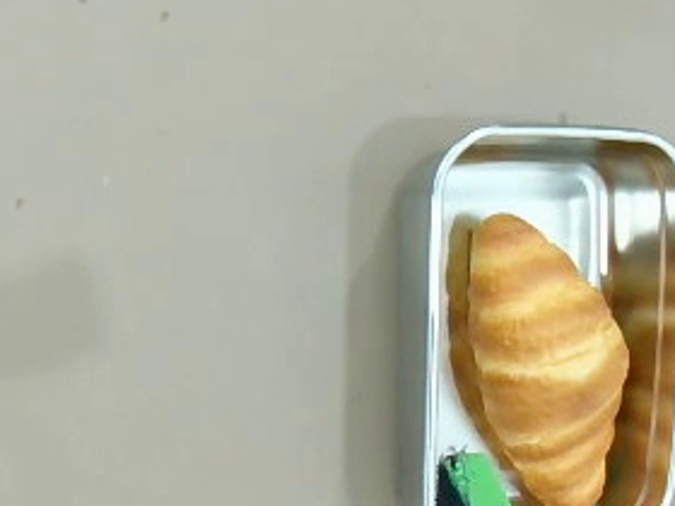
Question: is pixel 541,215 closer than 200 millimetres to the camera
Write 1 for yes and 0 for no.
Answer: 0

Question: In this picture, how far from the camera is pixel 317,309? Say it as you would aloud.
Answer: Three hundred seventy-three millimetres.

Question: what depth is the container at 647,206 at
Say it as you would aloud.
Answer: Three hundred ninety-four millimetres.

